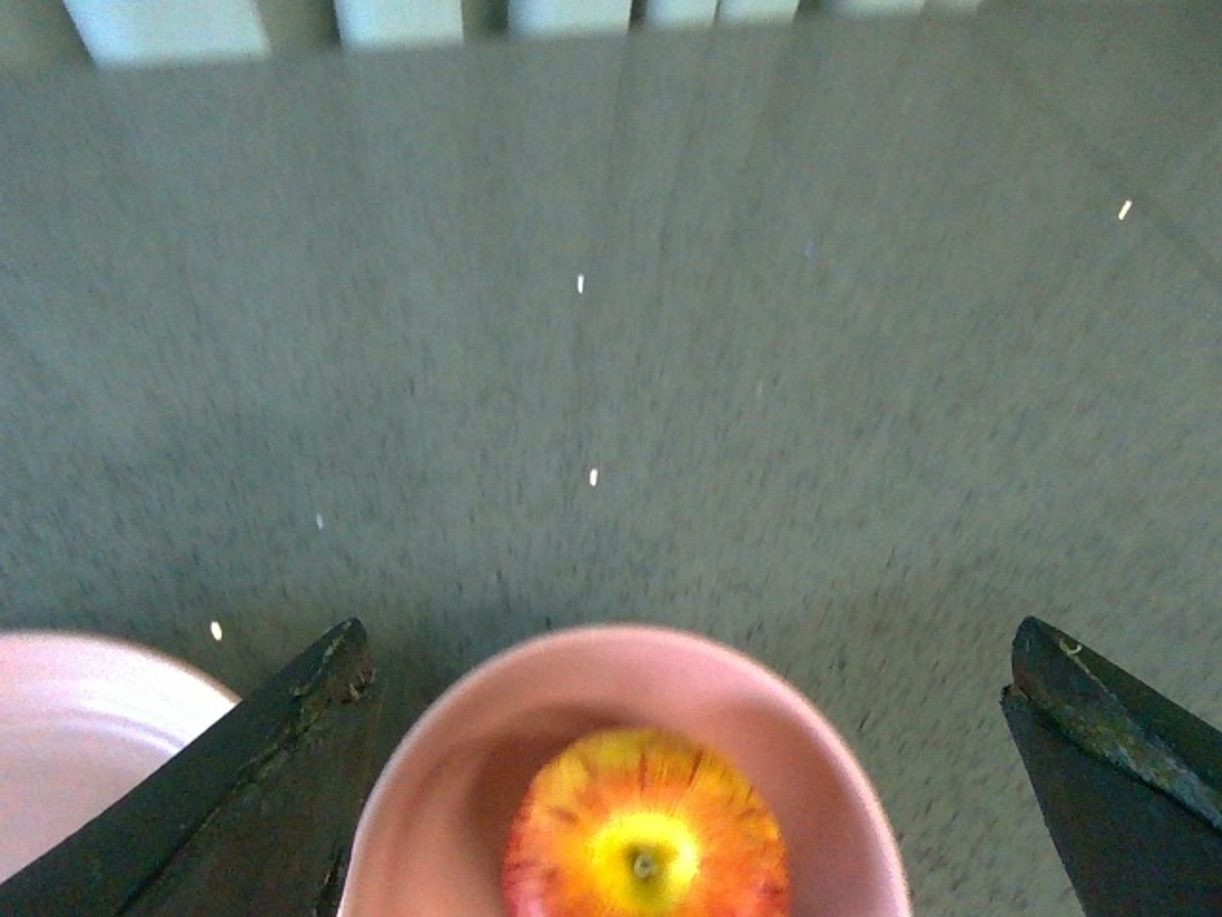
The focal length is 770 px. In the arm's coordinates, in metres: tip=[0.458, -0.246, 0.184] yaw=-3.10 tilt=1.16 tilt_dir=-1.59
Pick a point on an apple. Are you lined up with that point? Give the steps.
Apple: at (646, 856)
Where the gripper would land, going straight down: (588, 791)
Offset right in the image ~ 0.013 m
Offset up in the image ~ -0.014 m
Image right, in the arm's axes = (cos(yaw), sin(yaw)) = (cos(-3.10), sin(-3.10)) = (-0.999, -0.042)
Image up, in the arm's axes = (-sin(yaw), cos(yaw)) = (0.042, -0.999)
Move = offset right * image right + offset up * image up = 0.013 * (-0.999, -0.042) + (-0.014) * (0.042, -0.999) = (-0.014, 0.013) m
Goal = tip + move = (0.458, -0.246) + (-0.014, 0.013) = (0.444, -0.233) m
Distance to move = sqrt((-0.014)**2 + 0.013**2) = 0.019 m
Lined up (within 0.02 m)? 0.019 < 0.02, so yes
